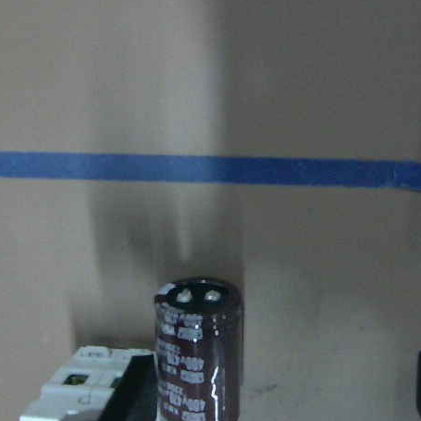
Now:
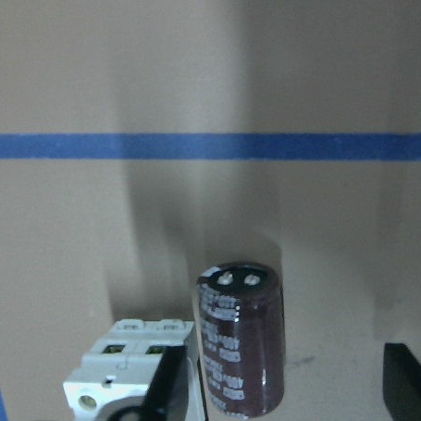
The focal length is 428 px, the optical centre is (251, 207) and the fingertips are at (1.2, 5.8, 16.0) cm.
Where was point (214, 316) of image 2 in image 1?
[177, 337]
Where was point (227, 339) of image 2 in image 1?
[190, 360]
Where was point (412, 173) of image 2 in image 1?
[375, 199]
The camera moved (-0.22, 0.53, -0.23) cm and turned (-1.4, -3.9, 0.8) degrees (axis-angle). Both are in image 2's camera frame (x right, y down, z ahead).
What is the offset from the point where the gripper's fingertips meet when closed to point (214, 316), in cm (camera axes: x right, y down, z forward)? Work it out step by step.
Same point in image 1: (177, 337)
Lens distortion: small
With the camera's turn undone = (177, 337) rotated by (1.4, 3.9, -0.8) degrees = (209, 325)
Shift in y = 325 - 316 = 9 px, too small to triangulate
Estimated depth ≈ 16.2 cm
Right of the camera = (x - centre x) × depth / focal length = (214 - 251) × 16.2 / 428 = -1.4 cm
Down from the camera = (y - centre y) × depth / focal length = (316 - 207) × 16.2 / 428 = 4.1 cm
From the fingertips = (right, down, depth) - fingertips = (-1.4, 4.1, 16.2) - (1.2, 5.8, 16.0) = (-2.6, -1.7, 0.2) cm
Would closing now pinch that exact spot? maybe
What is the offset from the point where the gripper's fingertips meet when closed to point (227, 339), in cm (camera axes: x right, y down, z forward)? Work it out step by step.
Same point in image 1: (190, 360)
Lens distortion: small
With the camera's turn undone = (190, 360) rotated by (1.4, 3.9, -0.8) degrees = (222, 348)
Shift in y = 348 - 339 = 9 px, too small to triangulate
Estimated depth ≈ 16.2 cm
Right of the camera = (x - centre x) × depth / focal length = (227 - 251) × 16.2 / 428 = -0.9 cm
Down from the camera = (y - centre y) × depth / focal length = (339 - 207) × 16.2 / 428 = 5.0 cm
From the fingertips = (right, down, depth) - fingertips = (-0.9, 5.0, 16.2) - (1.2, 5.8, 16.0) = (-2.1, -0.8, 0.2) cm
Would closing now pinch that exact spot? maybe
